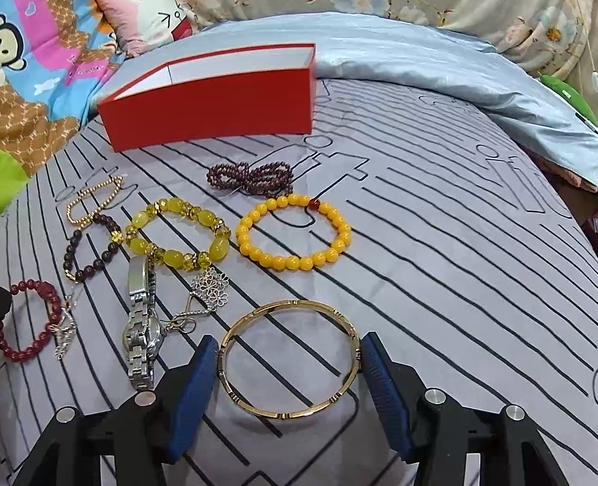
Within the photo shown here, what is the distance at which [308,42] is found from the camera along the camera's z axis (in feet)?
1.652

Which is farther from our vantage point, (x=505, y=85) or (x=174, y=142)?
(x=505, y=85)

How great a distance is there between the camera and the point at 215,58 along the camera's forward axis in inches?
13.98

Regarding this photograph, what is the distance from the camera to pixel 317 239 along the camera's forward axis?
170 millimetres

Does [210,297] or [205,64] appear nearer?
[210,297]

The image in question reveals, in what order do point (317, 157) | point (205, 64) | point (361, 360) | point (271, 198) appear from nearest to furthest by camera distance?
point (361, 360), point (271, 198), point (317, 157), point (205, 64)

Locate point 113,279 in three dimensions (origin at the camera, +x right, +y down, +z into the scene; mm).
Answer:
(-118, 21, 156)

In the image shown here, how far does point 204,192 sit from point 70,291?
123 millimetres

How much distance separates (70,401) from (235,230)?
0.472 feet

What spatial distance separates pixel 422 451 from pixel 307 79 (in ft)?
0.870

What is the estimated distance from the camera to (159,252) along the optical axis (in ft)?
0.530

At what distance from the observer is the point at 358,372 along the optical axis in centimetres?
11.6

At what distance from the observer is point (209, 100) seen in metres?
0.242

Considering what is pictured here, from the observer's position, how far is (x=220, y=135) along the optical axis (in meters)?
0.272

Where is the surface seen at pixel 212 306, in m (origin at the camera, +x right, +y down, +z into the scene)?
(-0.044, 0.032, 0.141)

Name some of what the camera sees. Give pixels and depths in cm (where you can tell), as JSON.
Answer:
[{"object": "silver watch", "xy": [141, 324], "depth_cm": 12.7}, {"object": "gold bangle", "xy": [289, 360]}, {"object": "open red box", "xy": [214, 104], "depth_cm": 24.6}, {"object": "yellow bead bracelet", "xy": [294, 235]}, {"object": "grey striped bed cover", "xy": [476, 282], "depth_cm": 14.3}]

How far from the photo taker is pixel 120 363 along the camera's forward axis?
0.391 feet

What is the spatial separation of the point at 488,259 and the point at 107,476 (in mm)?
239
